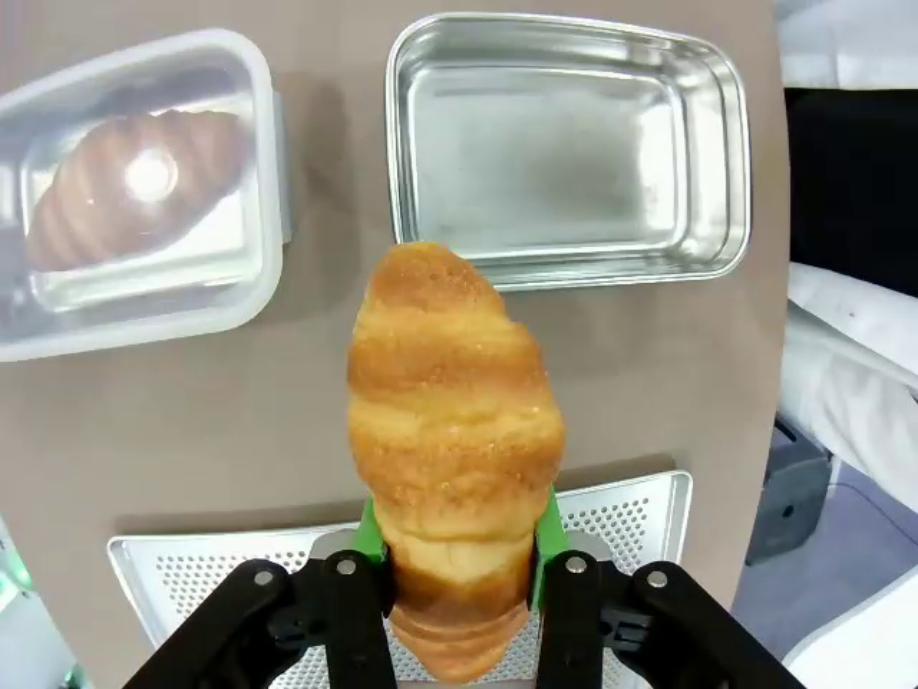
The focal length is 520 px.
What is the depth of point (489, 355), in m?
0.109
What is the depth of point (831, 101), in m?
0.290
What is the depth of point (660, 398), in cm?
32.2
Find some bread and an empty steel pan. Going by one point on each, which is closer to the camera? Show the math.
Bread: pixel (452, 416), depth: about 10.6 cm
Empty steel pan: pixel (567, 142), depth: about 26.9 cm
Comparison: 10.6 < 26.9
Answer: bread
